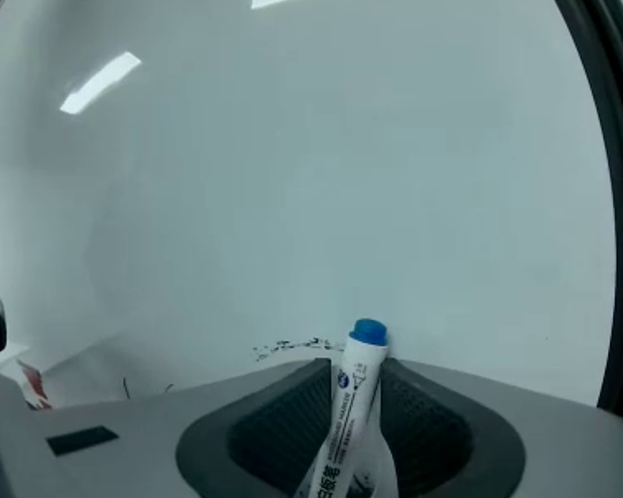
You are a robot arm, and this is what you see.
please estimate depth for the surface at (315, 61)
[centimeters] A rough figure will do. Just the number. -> 9
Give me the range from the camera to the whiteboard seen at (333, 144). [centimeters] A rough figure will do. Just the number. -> 9
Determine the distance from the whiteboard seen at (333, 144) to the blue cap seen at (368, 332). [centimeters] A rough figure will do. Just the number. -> 8
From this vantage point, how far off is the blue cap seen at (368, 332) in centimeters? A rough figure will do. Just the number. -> 10
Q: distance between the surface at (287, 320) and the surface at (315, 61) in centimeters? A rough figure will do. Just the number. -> 11
